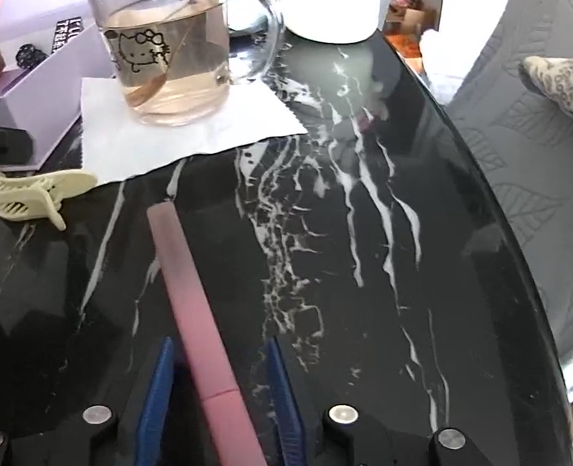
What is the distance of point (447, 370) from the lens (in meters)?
0.127

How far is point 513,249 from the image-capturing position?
0.547 feet

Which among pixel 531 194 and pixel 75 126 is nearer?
pixel 75 126

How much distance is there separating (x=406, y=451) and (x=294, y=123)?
19.4 centimetres

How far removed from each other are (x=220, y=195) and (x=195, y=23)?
0.314 feet

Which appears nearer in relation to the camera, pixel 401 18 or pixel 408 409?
pixel 408 409

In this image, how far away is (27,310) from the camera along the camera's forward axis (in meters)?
0.134

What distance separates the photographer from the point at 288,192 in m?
0.185

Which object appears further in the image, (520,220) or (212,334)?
(520,220)

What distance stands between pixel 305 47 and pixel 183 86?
0.164 meters

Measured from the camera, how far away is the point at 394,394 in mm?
121

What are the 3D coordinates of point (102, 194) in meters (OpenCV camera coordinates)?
(-0.100, -0.022, 0.182)

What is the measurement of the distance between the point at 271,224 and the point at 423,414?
0.106 m

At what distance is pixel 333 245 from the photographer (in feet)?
0.536

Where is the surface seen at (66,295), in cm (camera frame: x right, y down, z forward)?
(-9.7, 2.8, 14.0)

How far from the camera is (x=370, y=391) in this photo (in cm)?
12.2

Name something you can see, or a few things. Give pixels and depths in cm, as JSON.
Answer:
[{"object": "long pink tube", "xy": [209, 364], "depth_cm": 11.8}, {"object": "white napkin", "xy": [186, 132], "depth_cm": 21.4}]

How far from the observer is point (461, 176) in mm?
201
